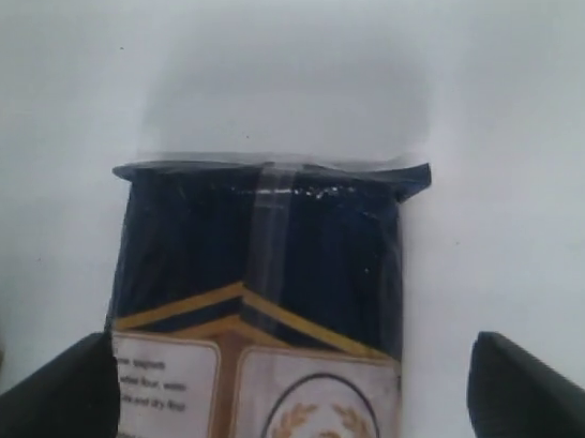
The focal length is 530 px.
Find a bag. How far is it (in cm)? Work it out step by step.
Position in the image: (254, 317)
Endpoints: (110, 326), (400, 348)
Apparent span = sqrt((400 - 110)^2 + (348 - 326)^2) = 291 px
Real span ≈ 8.1 cm
Depth = focal length * real span / apparent span = 530 * 8.1 / 291 = 14.8 cm
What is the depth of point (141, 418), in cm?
14.2
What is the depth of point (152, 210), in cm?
15.7
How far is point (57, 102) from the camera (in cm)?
21.7
